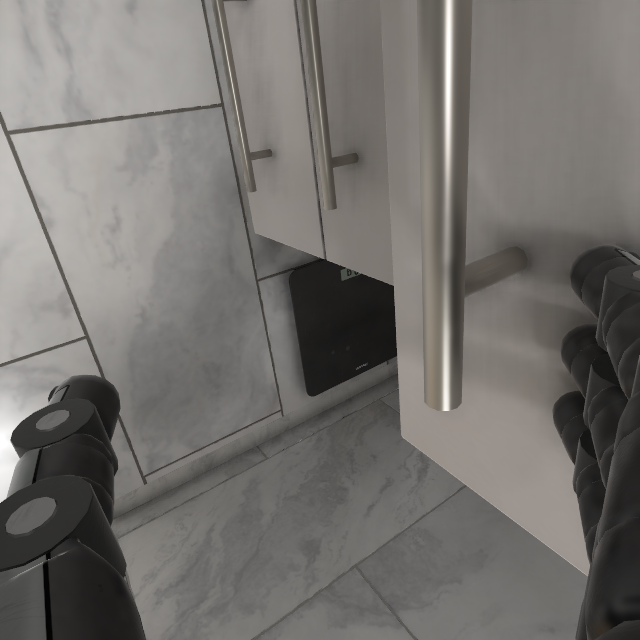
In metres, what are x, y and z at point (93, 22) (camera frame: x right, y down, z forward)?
(-0.302, -0.397, 0.602)

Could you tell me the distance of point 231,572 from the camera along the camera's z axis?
0.73 m

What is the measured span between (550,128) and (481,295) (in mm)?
61

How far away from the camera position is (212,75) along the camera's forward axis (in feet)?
2.31

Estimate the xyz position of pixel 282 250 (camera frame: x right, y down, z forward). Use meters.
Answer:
(-0.072, -0.134, 0.870)

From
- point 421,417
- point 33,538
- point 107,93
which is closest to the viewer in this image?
point 33,538

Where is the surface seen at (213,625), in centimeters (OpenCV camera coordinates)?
(-15.5, 44.3, 65.5)

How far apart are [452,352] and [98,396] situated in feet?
0.34

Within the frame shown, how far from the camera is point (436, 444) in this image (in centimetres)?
22.3

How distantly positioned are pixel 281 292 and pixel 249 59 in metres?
0.45

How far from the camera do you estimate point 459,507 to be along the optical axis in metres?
0.79

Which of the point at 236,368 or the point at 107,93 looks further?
the point at 236,368

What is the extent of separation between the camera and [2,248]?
62.6cm

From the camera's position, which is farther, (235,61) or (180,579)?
(180,579)

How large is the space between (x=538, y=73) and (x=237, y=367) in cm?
82.2

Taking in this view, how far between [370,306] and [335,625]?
60.1cm

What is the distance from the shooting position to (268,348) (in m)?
0.93

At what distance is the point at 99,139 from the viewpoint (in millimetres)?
648

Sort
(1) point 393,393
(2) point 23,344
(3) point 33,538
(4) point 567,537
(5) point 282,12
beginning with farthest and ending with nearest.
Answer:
(1) point 393,393, (2) point 23,344, (5) point 282,12, (4) point 567,537, (3) point 33,538

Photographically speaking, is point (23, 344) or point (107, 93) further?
point (23, 344)

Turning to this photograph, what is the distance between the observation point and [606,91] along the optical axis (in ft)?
0.37

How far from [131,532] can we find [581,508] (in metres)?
0.89

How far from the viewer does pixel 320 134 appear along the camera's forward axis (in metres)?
0.39
